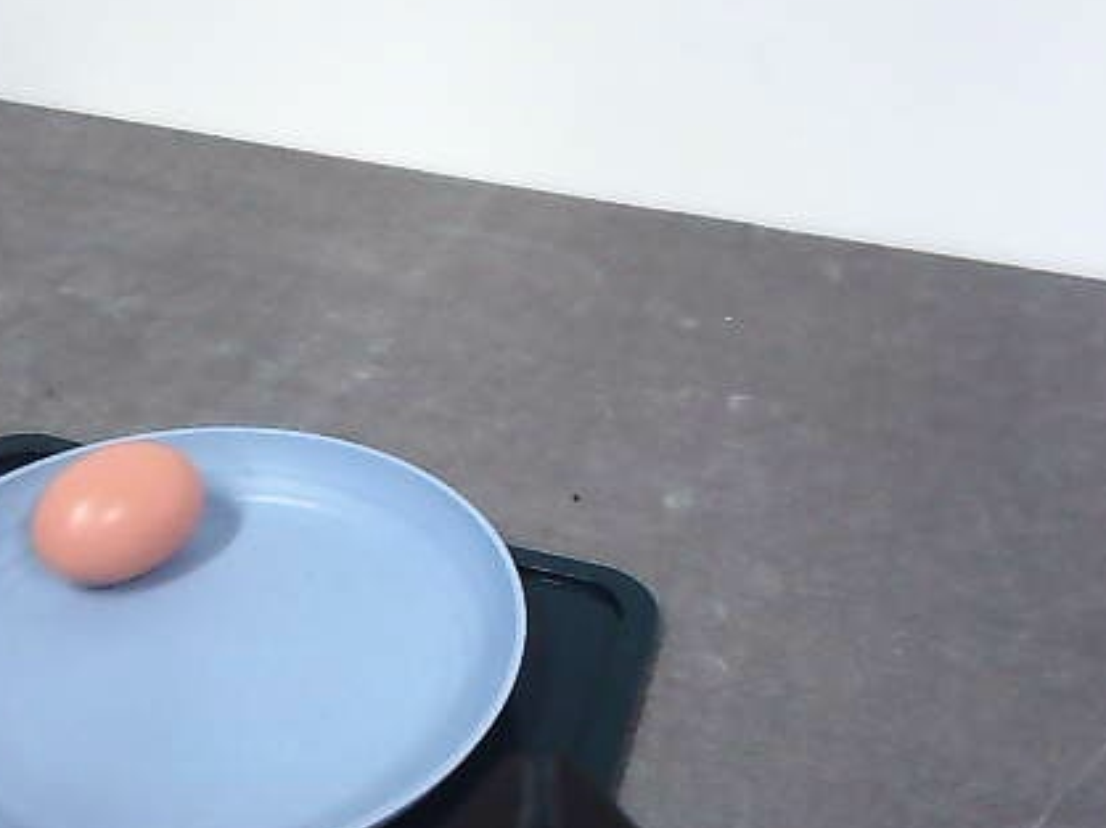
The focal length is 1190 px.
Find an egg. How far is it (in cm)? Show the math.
Position in the image: (125, 506)
Edges: (43, 561), (190, 463)
Apparent span = sqrt((190 - 43)**2 + (561 - 463)**2) = 177 px
Real span ~ 5.6 cm
Depth = focal length * real span / apparent span = 1190 * 5.6 / 177 = 37.6 cm
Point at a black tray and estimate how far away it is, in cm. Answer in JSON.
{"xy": [572, 707], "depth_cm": 38.2}
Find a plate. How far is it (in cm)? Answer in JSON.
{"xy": [207, 720], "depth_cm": 36.1}
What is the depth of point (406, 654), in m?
0.385
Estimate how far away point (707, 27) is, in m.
0.640
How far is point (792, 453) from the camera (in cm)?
51.3
